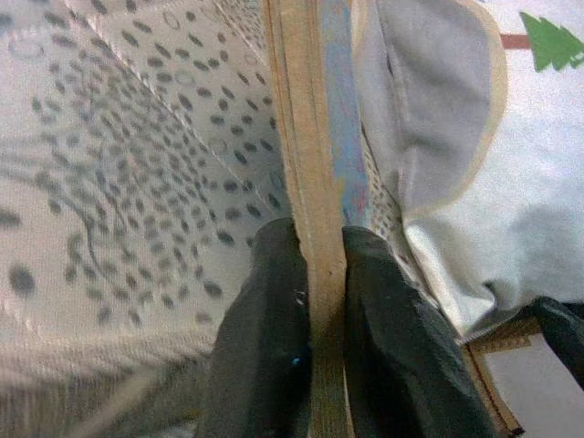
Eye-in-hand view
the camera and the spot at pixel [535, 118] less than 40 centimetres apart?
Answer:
Yes
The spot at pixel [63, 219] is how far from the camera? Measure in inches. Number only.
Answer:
4.6
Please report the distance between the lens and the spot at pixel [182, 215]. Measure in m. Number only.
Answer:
0.146
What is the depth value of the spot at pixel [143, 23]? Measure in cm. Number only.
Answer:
17.3
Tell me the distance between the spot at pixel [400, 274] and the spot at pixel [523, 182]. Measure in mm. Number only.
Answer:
246
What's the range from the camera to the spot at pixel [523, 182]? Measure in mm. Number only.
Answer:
267
